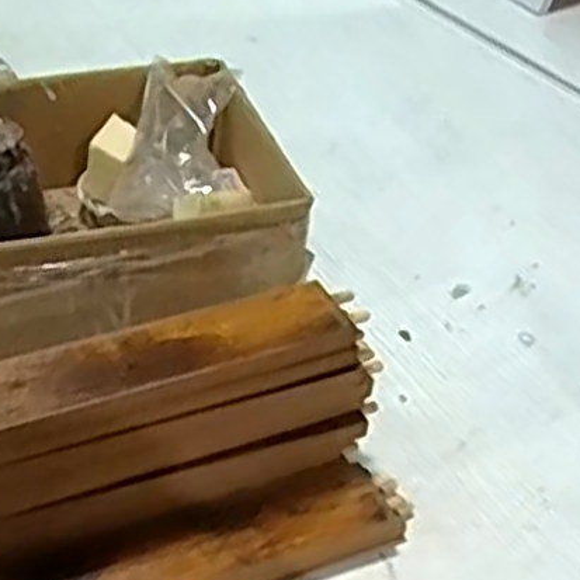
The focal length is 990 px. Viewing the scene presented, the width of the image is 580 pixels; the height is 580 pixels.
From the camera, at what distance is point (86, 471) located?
1.911 ft

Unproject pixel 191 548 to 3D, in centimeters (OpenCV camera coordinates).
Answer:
(-6.3, 16.5, 62.5)

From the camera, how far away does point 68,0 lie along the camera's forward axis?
1.313 metres

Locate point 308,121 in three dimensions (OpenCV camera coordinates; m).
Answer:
(0.019, -0.188, 1.115)

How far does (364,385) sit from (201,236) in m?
0.185

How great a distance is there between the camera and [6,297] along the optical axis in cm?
72.1

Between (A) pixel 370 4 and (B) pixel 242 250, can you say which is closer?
(B) pixel 242 250

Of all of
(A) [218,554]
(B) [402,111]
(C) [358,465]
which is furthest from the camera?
(B) [402,111]

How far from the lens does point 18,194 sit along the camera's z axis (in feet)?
2.453

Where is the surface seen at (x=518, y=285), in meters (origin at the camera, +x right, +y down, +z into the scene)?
(0.203, -0.003, 0.923)

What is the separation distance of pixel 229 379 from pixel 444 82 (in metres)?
0.716

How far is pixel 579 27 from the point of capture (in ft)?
4.595

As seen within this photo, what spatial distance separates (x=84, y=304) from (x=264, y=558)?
243 millimetres

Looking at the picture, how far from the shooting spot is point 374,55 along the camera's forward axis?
1.248 meters

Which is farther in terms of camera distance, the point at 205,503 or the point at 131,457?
the point at 205,503

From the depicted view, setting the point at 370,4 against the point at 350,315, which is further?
the point at 370,4

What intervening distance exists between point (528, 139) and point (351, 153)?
200 millimetres

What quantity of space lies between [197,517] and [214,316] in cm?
14.3

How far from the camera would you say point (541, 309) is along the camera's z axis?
2.943ft

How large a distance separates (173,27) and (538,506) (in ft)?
2.560

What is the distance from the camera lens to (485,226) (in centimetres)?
99.3

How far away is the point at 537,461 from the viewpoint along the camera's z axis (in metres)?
0.760

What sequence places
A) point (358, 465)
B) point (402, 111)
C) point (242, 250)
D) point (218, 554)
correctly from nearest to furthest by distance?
1. point (218, 554)
2. point (358, 465)
3. point (242, 250)
4. point (402, 111)
